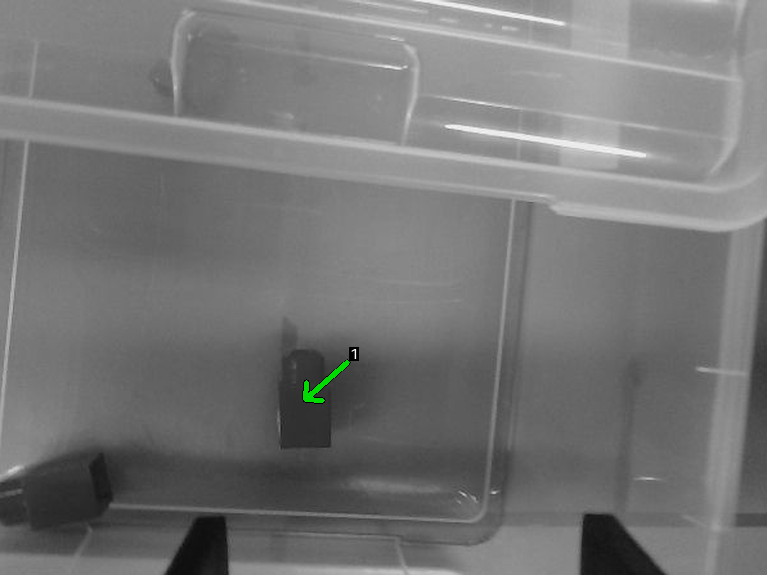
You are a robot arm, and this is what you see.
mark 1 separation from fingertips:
19 cm
